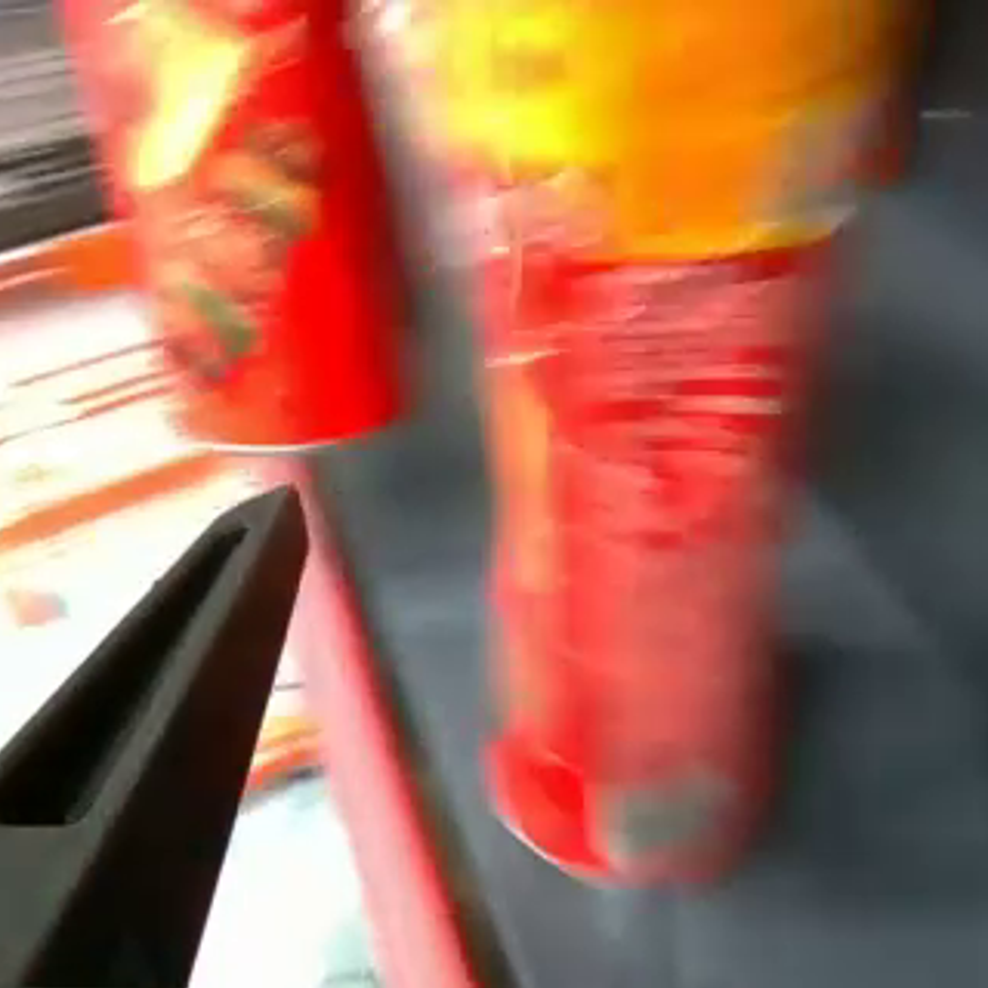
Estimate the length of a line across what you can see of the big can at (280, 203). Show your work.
Actual size ≈ 6.2 cm
Edge pixels: (133, 237), (380, 180)
Apparent size = √((380 − 133)² + (237 − 180)²) = 253 px
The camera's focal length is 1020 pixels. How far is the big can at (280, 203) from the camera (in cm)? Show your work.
Depth = focal length × actual size / apparent size = 1020 × 6.2 / 253 = 25.0 cm
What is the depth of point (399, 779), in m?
0.27
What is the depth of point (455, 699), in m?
0.29
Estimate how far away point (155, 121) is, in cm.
23.7
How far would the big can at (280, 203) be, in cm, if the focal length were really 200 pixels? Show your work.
Depth = focal length × actual size / apparent size = 200 × 6.2 / 253 = 4.9 cm
